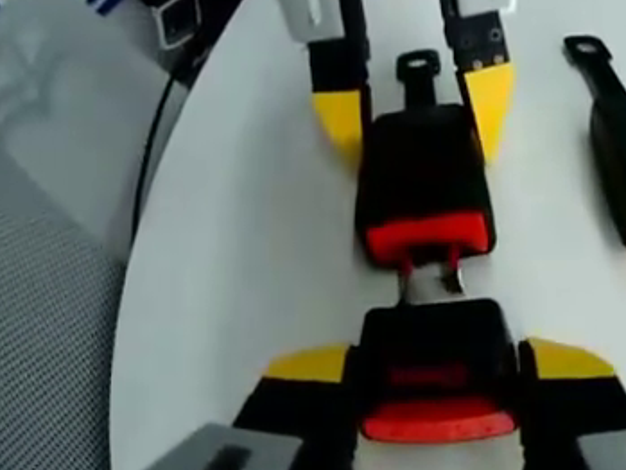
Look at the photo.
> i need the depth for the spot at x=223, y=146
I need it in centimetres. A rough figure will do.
25 cm.
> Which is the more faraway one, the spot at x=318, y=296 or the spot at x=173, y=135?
The spot at x=173, y=135.
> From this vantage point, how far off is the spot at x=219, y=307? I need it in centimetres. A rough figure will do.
18 cm.
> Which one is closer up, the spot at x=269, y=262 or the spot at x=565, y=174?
The spot at x=565, y=174.
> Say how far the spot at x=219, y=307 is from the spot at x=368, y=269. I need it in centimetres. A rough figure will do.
8 cm.
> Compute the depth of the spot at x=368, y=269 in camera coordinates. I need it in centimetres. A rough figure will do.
16 cm.
